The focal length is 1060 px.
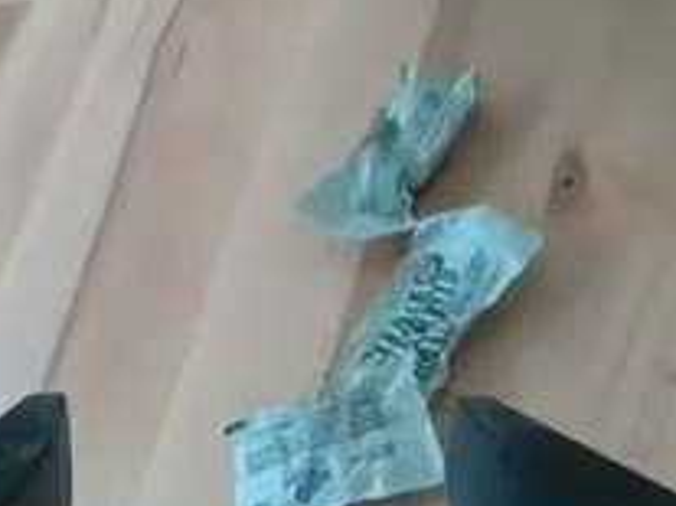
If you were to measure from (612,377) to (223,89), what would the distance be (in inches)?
6.01

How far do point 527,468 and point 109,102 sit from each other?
0.922 ft

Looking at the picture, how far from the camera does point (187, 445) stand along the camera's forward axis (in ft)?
0.877

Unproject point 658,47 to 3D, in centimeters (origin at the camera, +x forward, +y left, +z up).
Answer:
(25.9, -7.2, 4.7)

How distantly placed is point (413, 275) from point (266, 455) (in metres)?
0.054

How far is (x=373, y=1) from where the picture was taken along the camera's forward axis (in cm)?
31.1

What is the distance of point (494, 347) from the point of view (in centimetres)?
24.1

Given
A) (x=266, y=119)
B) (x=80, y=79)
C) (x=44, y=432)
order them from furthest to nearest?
(x=80, y=79) > (x=266, y=119) > (x=44, y=432)

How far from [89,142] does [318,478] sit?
0.160 meters

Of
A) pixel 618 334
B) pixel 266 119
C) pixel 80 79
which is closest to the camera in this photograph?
pixel 618 334

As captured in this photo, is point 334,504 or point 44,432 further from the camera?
point 334,504

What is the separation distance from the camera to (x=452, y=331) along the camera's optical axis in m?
0.237

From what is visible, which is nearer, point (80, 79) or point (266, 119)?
point (266, 119)

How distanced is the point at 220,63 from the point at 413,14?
6.5 centimetres

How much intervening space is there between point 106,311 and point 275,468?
0.284 ft

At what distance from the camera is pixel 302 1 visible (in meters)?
0.326

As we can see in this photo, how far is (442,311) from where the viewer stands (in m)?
0.241

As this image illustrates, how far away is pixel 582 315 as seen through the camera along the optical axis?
0.236m

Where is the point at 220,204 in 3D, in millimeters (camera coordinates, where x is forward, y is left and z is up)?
(302, 34, 14)

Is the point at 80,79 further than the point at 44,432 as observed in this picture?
Yes

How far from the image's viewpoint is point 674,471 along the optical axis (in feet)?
0.696

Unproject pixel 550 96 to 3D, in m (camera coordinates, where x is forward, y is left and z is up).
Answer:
(0.266, -0.050, 0.038)

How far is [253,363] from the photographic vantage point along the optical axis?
0.887 feet
